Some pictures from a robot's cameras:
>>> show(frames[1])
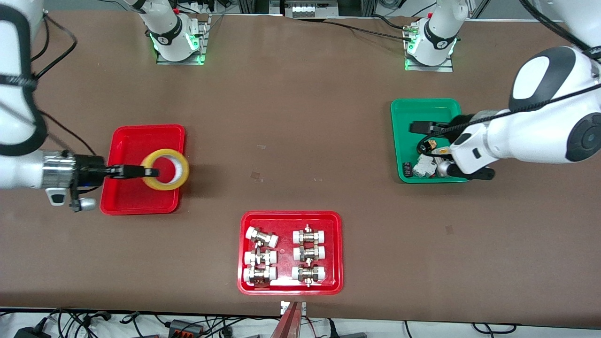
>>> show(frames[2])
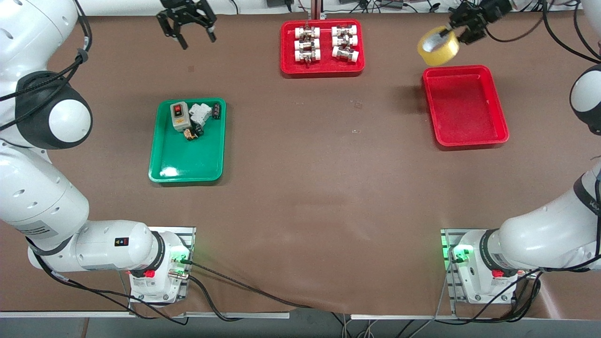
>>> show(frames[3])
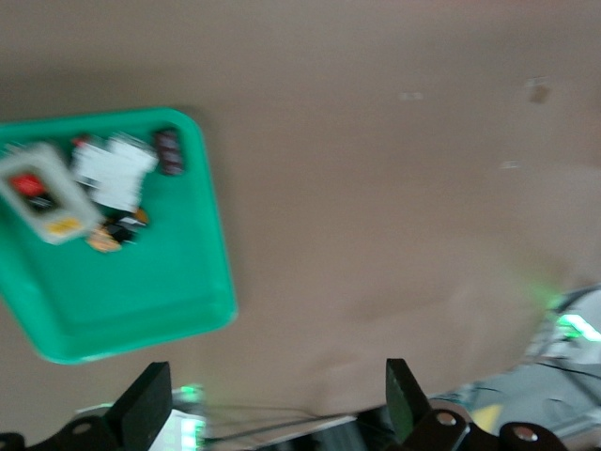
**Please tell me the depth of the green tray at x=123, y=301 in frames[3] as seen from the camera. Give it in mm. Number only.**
518

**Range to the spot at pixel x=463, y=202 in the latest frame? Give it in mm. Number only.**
619

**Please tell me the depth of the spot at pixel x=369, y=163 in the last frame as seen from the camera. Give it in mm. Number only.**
524

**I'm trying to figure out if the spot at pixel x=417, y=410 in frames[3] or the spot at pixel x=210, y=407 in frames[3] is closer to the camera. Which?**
spot at pixel x=417, y=410 in frames[3]

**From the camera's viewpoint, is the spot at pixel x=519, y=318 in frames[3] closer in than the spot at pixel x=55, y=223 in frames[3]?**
No.

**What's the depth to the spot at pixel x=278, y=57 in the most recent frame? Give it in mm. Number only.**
416

